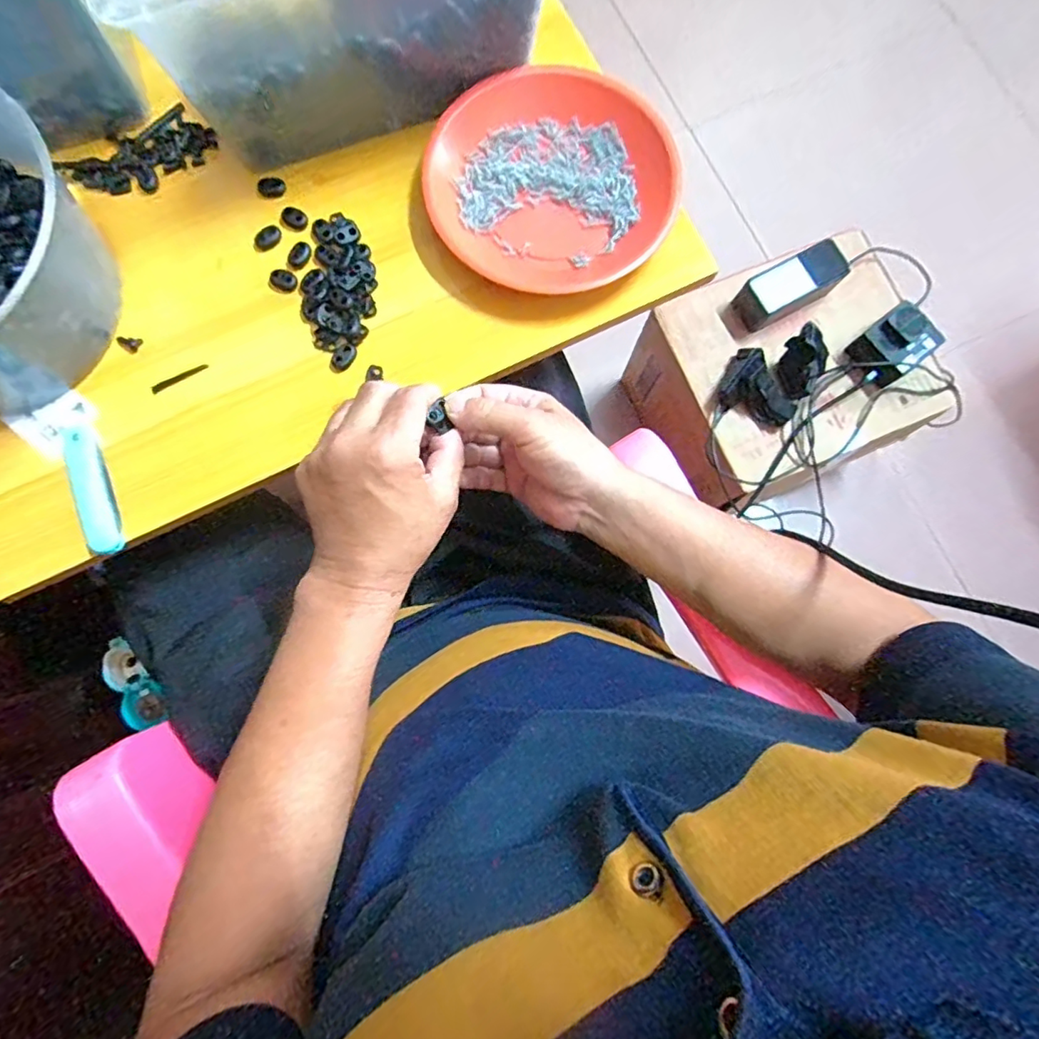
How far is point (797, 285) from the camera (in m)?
0.674
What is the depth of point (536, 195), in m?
0.419
